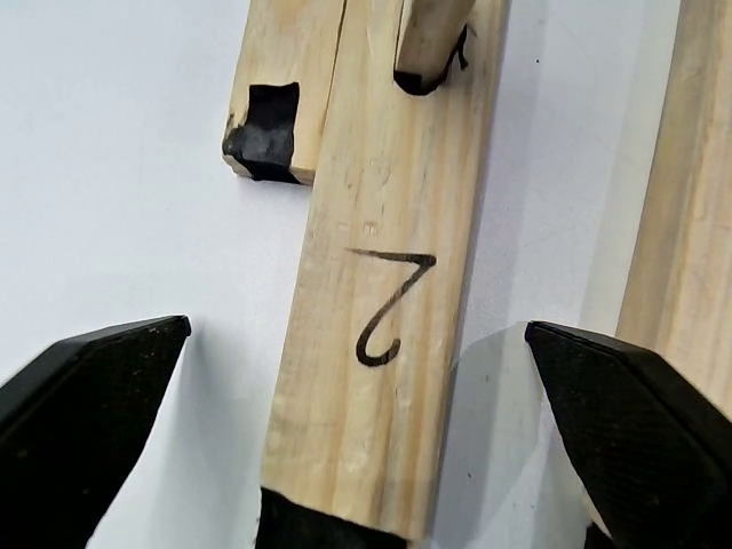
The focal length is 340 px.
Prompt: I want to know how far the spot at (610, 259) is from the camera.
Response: about 99 mm

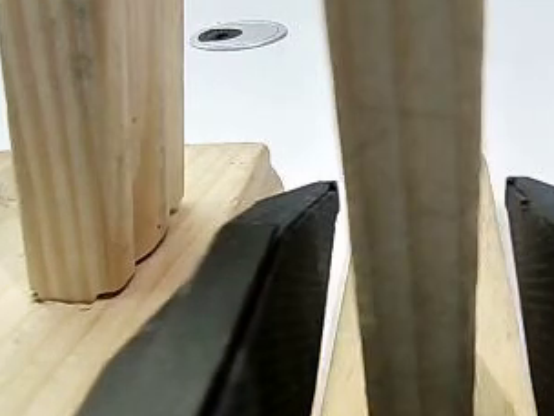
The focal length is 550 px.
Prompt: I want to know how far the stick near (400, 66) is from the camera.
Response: about 52 mm

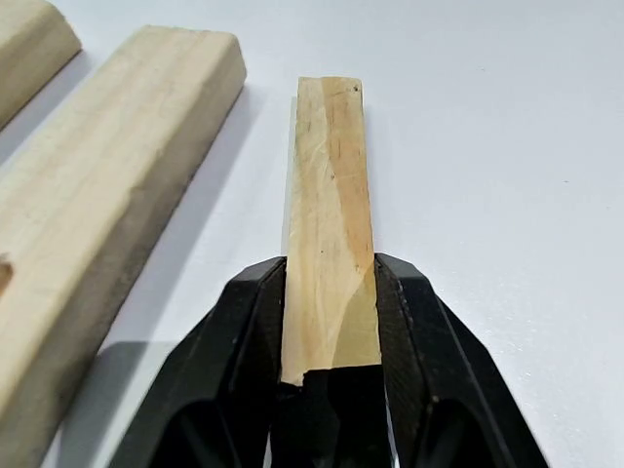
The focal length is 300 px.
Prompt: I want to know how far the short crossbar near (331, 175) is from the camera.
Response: about 111 mm

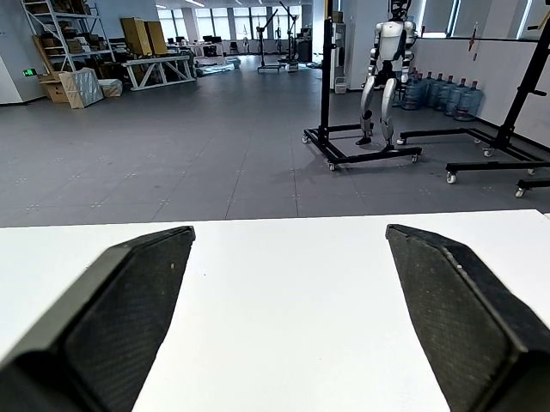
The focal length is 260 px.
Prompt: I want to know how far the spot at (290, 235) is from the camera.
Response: about 408 mm

